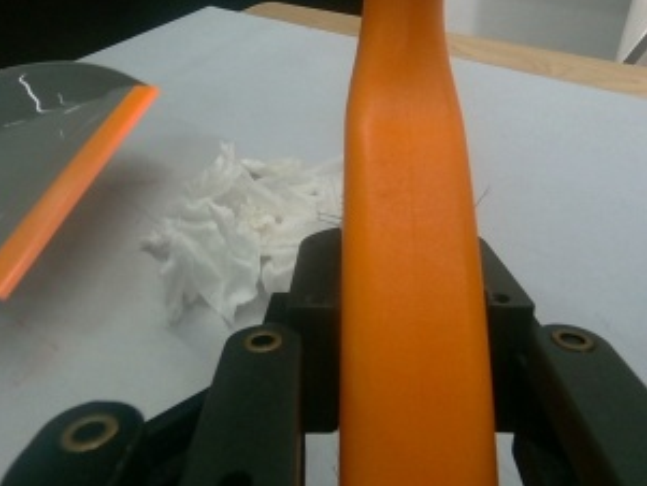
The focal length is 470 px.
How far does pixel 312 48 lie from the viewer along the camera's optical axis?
1.576 feet

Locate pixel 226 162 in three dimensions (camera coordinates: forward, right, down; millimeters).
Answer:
(253, -51, -43)

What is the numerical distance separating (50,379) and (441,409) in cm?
22.4

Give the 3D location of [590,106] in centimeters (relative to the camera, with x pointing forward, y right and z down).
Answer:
(33.7, 20.0, -10.2)

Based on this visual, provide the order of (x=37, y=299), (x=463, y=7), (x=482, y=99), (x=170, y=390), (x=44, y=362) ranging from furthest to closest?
(x=463, y=7) > (x=482, y=99) > (x=37, y=299) > (x=44, y=362) > (x=170, y=390)

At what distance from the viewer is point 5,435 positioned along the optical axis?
0.211 metres

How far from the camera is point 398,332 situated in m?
0.070

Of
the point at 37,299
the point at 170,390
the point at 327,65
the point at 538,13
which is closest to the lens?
the point at 170,390

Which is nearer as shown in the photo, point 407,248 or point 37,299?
point 407,248

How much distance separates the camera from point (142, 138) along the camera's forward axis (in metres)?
0.390

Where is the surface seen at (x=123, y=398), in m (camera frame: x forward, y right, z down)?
(0.216, -0.090, 0.070)

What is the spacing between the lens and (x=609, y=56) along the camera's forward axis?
4.716 feet

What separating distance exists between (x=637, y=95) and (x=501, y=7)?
4.551ft

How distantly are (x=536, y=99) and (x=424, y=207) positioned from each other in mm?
332

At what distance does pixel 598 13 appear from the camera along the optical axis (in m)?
1.389

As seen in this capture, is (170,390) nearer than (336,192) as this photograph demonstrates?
Yes

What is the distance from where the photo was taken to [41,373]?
0.764ft

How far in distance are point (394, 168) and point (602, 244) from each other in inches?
8.25

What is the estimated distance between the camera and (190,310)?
24.8 centimetres

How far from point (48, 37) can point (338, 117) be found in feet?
1.334

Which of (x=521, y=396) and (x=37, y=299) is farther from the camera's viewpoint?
(x=37, y=299)

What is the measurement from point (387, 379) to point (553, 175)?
0.867ft

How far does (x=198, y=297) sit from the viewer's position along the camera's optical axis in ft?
0.832
